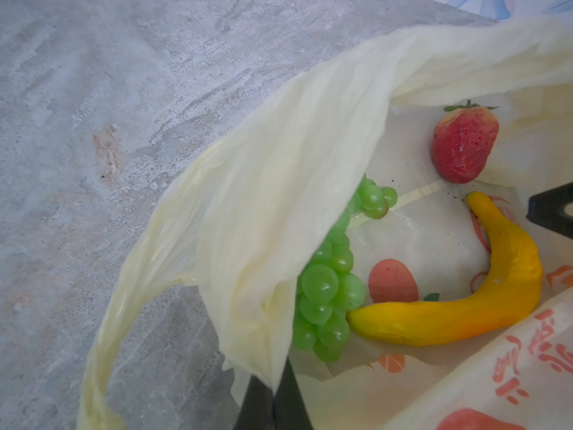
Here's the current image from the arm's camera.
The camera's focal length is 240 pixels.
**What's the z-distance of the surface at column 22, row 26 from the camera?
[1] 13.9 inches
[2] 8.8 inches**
2

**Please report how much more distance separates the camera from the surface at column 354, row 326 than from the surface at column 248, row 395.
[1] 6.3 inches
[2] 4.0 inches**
2

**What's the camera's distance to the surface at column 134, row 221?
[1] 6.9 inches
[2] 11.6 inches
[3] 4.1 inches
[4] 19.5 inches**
1

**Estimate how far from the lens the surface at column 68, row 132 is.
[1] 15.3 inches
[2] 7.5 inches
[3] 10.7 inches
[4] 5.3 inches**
2

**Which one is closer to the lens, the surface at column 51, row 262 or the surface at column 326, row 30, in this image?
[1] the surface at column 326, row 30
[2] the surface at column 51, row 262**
2

